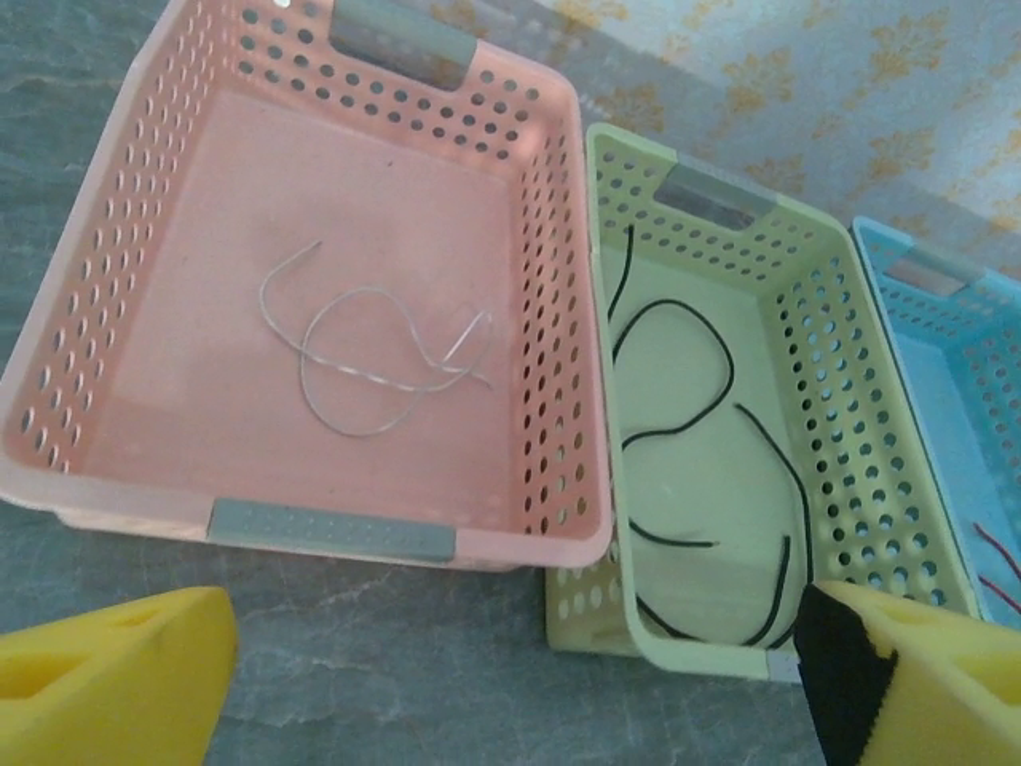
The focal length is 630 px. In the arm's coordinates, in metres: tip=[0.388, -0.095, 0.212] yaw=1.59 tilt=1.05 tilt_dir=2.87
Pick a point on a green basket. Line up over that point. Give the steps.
Green basket: at (768, 267)
Spot straight below the gripper: (298, 702)
Error right in the image ≈ 0.283 m
Error up in the image ≈ 0.289 m
Image right, in the arm's axes = (cos(yaw), sin(yaw)) = (cos(1.59), sin(1.59)) = (-0.019, 1.000)
Image up, in the arm's axes = (-sin(yaw), cos(yaw)) = (-1.000, -0.019)
Move = error right · image right + error up · image up = 0.283 · (-0.019, 1.000) + 0.289 · (-1.000, -0.019) = (-0.294, 0.278) m
Goal = tip + move = (0.388, -0.095) + (-0.294, 0.278) = (0.094, 0.183) m
Length of the move = √((-0.294)² + 0.278²) = 0.405 m
Already lined up (within 0.02 m)? 0.405 ≥ 0.02, so no
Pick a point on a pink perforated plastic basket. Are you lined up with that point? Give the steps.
Pink perforated plastic basket: at (257, 142)
Spot straight below the gripper: (298, 702)
Error right in the image ≈ -0.070 m
Error up in the image ≈ 0.287 m
Image right, in the arm's axes = (cos(yaw), sin(yaw)) = (cos(1.59), sin(1.59)) = (-0.019, 1.000)
Image up, in the arm's axes = (-sin(yaw), cos(yaw)) = (-1.000, -0.019)
Move = error right · image right + error up · image up = -0.070 · (-0.019, 1.000) + 0.287 · (-1.000, -0.019) = (-0.286, -0.075) m
Goal = tip + move = (0.388, -0.095) + (-0.286, -0.075) = (0.102, -0.170) m
Length of the move = √((-0.286)² + (-0.075)²) = 0.296 m
Lined up (within 0.02 m)? 0.296 ≥ 0.02, so no
